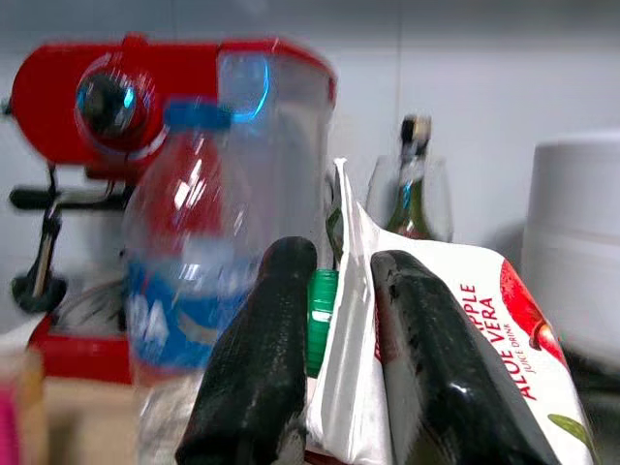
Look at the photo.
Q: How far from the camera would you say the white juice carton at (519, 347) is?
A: 11.6 cm
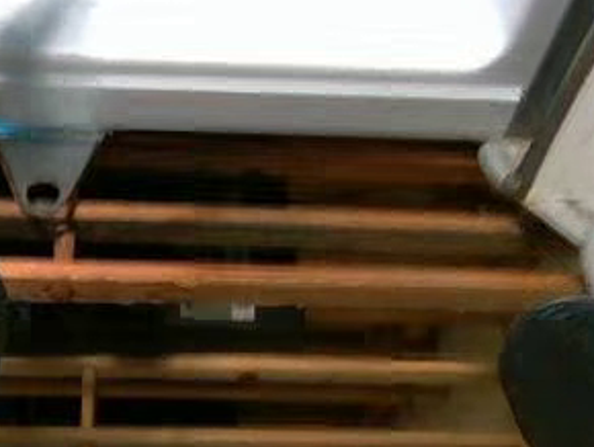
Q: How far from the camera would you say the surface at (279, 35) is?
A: 31.8 cm
